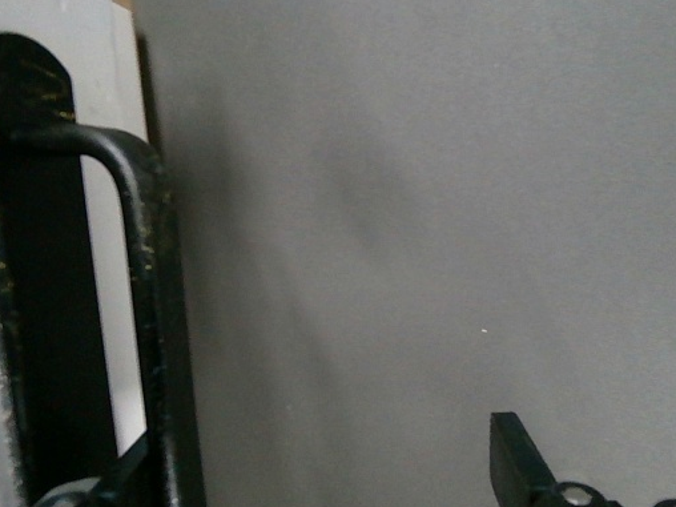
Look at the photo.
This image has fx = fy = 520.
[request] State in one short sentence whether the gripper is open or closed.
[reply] The gripper looks open, with a wide gap between the dark parts at the photo's edges.
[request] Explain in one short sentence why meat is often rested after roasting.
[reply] Resting helps the meat hold on to its juices when it is cut.
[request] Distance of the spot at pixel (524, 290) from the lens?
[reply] 25.0 cm
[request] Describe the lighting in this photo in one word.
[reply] Dim
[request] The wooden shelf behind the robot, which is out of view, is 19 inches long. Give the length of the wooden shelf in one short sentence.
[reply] The wooden shelf is 19 inches long.
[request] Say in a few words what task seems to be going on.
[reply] Unclear, perhaps reaching toward a handle
